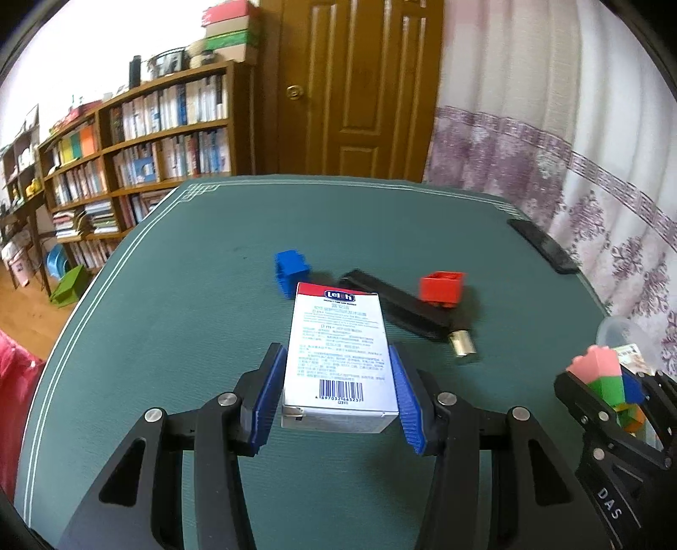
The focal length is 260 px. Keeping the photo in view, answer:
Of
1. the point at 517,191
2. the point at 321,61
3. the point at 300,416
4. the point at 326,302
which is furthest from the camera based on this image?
the point at 321,61

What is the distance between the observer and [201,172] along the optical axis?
1032 mm

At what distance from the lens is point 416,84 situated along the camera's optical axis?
91.4 centimetres

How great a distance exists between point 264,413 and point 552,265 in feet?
1.508

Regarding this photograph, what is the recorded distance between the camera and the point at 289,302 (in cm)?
23.7

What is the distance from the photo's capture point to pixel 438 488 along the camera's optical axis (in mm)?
43

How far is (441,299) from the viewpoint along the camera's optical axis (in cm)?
19.9

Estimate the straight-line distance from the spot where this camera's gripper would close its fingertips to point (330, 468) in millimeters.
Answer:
80

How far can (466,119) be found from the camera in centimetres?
63.5

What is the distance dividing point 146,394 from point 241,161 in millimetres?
1101

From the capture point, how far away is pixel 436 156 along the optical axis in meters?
0.822

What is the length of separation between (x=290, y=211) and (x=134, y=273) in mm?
238

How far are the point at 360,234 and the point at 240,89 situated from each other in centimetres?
99.1

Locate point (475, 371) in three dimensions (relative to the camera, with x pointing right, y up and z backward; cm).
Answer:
(11.8, -7.5, -18.7)

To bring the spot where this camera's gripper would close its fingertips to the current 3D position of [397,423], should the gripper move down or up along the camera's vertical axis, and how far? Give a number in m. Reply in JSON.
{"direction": "down", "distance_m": 0.061}

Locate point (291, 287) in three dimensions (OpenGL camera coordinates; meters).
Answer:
(-0.038, -0.004, -0.227)

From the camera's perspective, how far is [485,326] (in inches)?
8.84

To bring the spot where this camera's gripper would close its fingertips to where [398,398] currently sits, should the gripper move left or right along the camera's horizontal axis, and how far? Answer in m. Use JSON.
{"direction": "right", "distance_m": 0.026}

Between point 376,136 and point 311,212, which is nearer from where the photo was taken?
point 311,212

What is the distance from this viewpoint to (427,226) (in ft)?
1.207

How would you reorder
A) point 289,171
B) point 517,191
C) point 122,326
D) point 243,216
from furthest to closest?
1. point 289,171
2. point 517,191
3. point 243,216
4. point 122,326

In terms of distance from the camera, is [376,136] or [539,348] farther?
[376,136]

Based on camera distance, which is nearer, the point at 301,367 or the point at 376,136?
the point at 301,367

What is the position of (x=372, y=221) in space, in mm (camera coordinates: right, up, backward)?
(54, 87, -365)

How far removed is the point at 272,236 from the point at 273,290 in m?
0.099

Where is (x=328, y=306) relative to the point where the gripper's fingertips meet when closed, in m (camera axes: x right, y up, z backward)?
(-0.003, 0.023, 0.000)

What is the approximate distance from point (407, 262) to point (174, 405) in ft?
0.904
